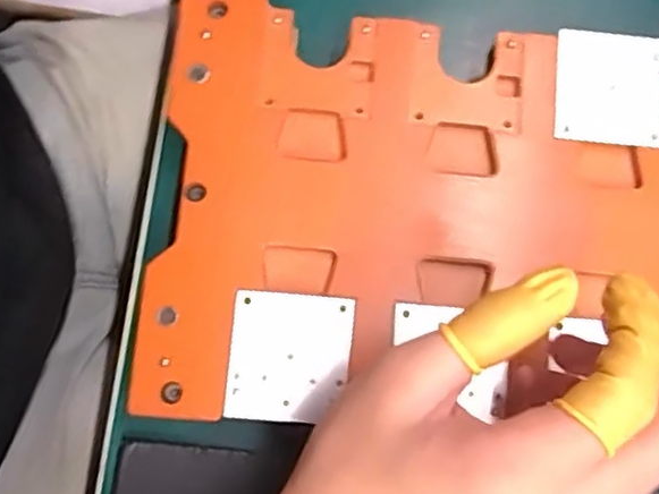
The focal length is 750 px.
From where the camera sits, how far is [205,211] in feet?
0.95

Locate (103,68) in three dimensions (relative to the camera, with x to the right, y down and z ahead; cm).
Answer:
(-15.2, -12.1, 51.3)

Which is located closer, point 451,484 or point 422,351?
point 451,484

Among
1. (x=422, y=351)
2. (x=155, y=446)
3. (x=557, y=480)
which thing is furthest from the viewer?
(x=155, y=446)

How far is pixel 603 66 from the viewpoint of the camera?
0.30 m

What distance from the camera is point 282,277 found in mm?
287

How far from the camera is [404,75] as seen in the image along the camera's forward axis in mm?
300

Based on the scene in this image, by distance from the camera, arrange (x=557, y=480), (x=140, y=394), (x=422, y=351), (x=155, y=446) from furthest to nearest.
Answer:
(x=155, y=446)
(x=140, y=394)
(x=422, y=351)
(x=557, y=480)

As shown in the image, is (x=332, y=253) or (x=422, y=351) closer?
(x=422, y=351)

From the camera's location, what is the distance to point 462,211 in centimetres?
29.0

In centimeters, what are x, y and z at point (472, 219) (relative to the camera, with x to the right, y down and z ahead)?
(5.6, -1.1, 28.9)

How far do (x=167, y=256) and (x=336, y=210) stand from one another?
0.218 ft

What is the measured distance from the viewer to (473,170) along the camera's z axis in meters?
0.29

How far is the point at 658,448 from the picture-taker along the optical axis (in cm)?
19.6

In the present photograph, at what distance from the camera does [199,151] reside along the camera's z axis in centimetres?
29.3

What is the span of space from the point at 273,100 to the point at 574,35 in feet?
0.41

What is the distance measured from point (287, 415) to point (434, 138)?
0.12 m

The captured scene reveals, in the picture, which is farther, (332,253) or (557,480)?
(332,253)

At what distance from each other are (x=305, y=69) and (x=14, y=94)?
0.26 metres

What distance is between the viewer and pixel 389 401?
21.8 cm

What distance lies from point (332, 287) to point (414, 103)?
0.08 m

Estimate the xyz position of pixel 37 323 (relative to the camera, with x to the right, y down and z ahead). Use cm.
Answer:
(-18.3, 4.8, 47.9)

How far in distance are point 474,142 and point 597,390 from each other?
13.2cm
